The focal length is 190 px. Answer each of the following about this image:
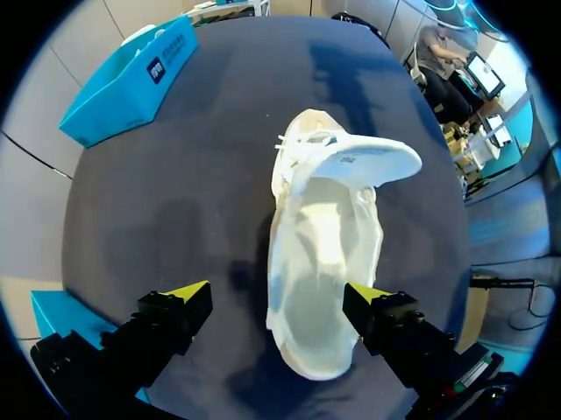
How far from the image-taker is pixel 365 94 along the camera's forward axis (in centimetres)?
28.8

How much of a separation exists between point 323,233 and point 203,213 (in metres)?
0.16

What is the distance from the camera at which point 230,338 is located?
197 mm

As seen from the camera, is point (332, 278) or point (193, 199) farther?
point (193, 199)

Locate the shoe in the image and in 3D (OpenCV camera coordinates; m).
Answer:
(319, 236), at (0.045, 0.025, 0.202)

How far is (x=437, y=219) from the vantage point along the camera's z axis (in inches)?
8.99

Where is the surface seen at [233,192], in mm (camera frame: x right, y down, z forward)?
(-61, -29, 242)

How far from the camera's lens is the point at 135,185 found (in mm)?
249

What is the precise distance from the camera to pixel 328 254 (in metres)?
0.20

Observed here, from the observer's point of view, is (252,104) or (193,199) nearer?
(193,199)

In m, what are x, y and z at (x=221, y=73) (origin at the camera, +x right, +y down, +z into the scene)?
(-0.127, -0.310, 0.307)

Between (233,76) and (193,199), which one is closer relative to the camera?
(193,199)

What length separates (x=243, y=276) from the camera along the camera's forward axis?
8.54 inches

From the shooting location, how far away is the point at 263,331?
0.656ft

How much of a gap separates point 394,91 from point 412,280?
39.9 cm

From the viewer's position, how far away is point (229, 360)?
0.19 meters

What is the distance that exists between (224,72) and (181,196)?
298 millimetres

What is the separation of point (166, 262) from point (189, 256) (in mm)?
40
